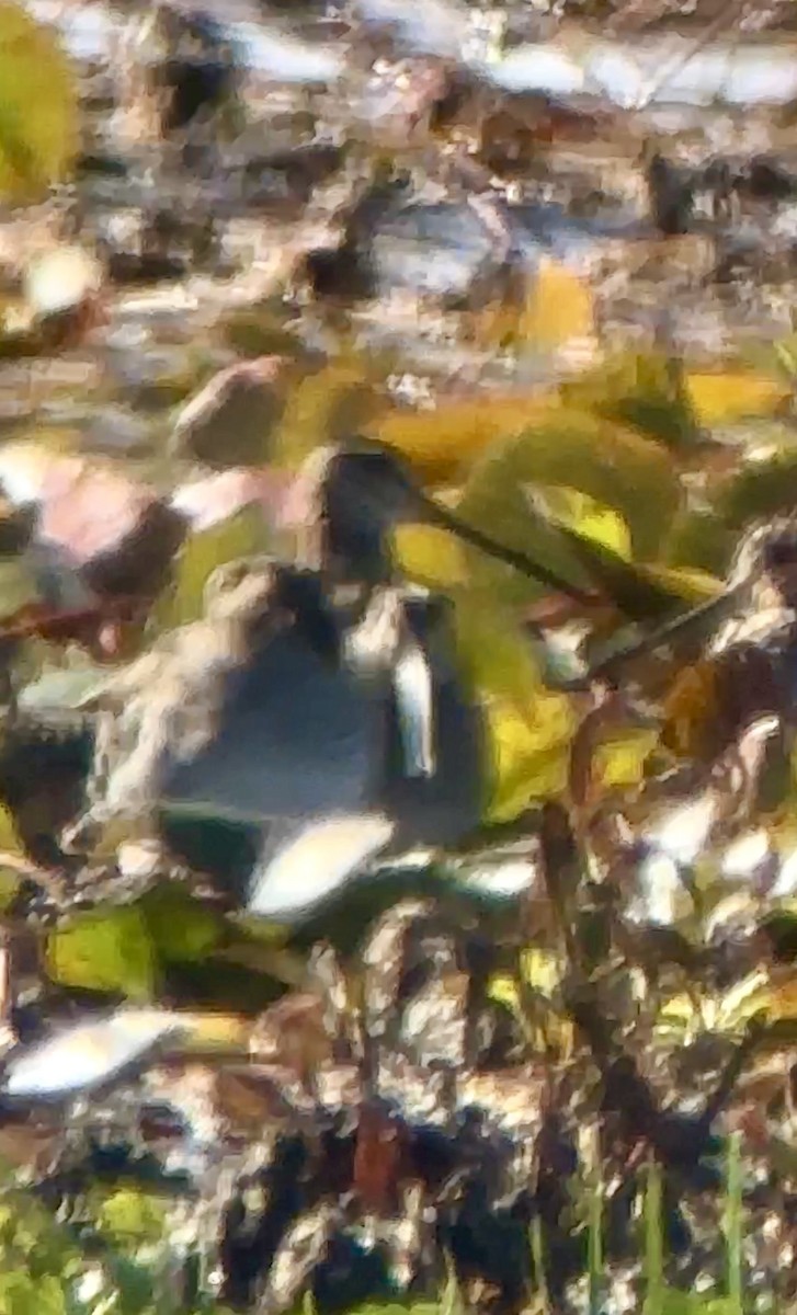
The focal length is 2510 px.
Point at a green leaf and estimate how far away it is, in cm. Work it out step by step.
Location: (579, 469)
Opposite edges: (466, 486), (676, 478)
Span in pixels = sqrt((676 - 466)^2 + (486 - 478)^2) = 210 px
Actual span: about 7.0 cm
Depth = focal length * actual span / span in pixels = 2510 * 7.0 / 210 = 83.7 cm
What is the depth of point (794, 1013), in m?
0.822
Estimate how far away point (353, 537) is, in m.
0.801
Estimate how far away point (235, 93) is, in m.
0.893
